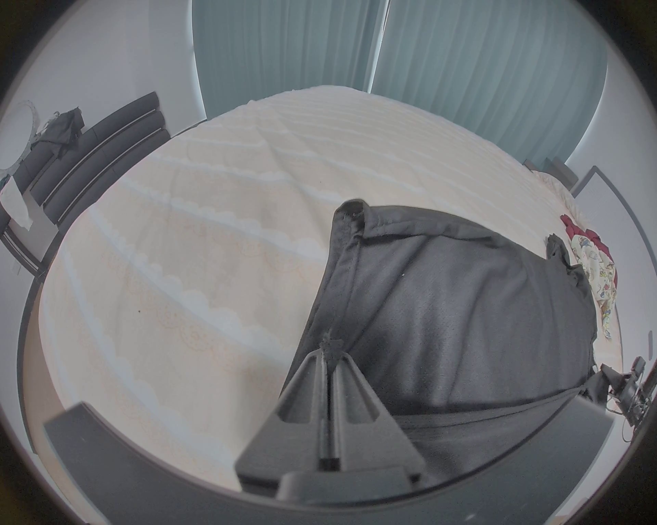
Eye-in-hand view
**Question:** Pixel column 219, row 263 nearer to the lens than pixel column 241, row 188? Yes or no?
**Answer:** Yes.

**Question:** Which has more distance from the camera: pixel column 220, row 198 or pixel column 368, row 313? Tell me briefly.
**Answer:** The farther one is pixel column 220, row 198.

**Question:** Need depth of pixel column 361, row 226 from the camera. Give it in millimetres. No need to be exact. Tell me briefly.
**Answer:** 146 millimetres, roughly.

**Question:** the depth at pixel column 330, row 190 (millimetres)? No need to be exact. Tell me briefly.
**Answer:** Maybe 187 millimetres.

